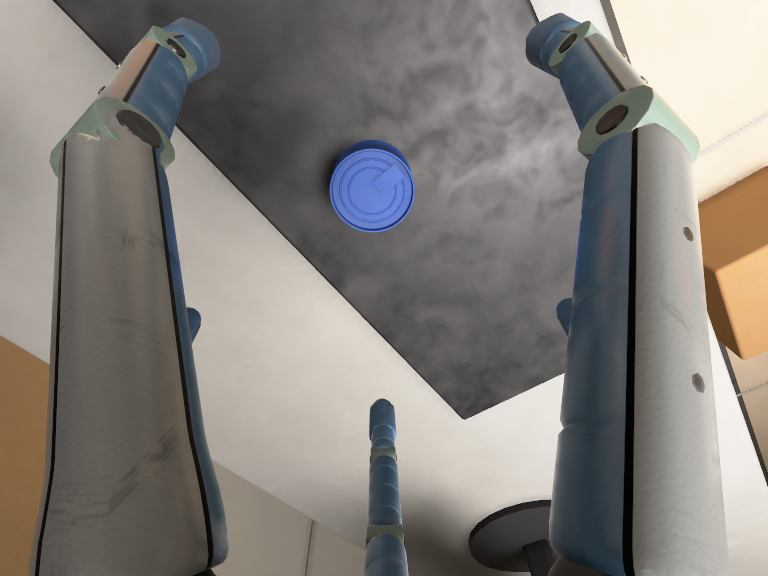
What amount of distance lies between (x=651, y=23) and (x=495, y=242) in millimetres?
983

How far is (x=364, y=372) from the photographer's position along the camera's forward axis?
494mm

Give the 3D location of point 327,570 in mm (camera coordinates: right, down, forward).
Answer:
(-207, 1033, 1380)

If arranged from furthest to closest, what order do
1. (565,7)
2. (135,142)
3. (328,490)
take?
1. (328,490)
2. (565,7)
3. (135,142)

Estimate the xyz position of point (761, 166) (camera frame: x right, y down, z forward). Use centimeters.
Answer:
(112.5, -36.2, 112.4)

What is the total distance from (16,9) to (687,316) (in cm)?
44.9

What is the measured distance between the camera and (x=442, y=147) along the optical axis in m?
0.33

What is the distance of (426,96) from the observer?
0.31m

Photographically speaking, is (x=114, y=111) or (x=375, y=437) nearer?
(x=114, y=111)

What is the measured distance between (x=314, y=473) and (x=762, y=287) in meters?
1.24

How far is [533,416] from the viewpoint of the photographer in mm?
548

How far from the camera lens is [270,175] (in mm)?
340

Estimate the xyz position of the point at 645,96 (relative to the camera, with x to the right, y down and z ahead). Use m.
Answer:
(0.043, -0.031, 0.062)

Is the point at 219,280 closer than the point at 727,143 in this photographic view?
Yes

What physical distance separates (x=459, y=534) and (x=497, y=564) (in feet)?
0.42

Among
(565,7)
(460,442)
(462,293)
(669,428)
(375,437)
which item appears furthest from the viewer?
(460,442)

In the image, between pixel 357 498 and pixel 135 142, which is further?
pixel 357 498

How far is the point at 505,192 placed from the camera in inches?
13.90

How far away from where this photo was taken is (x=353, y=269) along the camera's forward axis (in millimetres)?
394

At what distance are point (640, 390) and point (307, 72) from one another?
0.33 metres

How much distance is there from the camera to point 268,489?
0.63m

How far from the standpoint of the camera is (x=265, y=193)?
349 mm

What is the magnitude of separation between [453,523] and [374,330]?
1.587 feet
